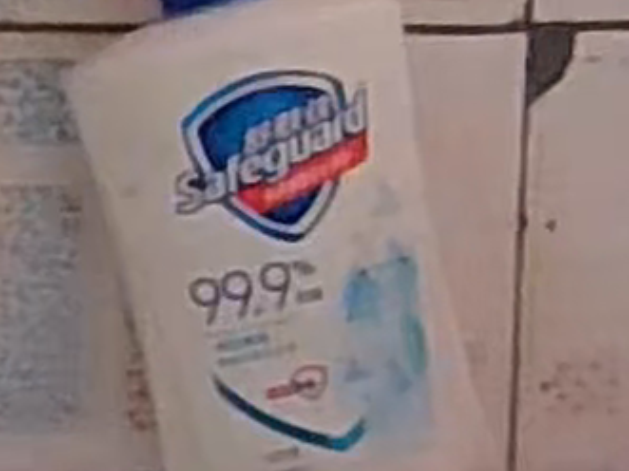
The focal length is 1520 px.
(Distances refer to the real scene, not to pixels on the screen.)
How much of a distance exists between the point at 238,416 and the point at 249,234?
4.9cm

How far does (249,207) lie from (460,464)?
3.83 inches

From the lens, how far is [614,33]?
0.452 metres

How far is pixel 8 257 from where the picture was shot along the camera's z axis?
0.430 meters

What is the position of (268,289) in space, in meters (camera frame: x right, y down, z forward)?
(-0.012, 0.014, 0.392)

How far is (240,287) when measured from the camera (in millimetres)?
391

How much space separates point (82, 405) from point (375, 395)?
90 mm

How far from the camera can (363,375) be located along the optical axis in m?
0.400

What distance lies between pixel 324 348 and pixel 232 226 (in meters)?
0.040

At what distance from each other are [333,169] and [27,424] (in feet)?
0.397

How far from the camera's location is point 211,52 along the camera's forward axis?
0.382m

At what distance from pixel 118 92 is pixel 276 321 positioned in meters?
0.072

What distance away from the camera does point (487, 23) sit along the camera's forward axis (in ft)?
1.473

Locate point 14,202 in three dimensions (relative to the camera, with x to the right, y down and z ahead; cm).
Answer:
(-8.6, -1.0, 42.8)

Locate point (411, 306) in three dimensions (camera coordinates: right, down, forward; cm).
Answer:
(2.5, 1.9, 40.4)

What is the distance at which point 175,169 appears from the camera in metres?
0.387

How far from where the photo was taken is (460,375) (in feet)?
1.377

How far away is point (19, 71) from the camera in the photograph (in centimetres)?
42.4
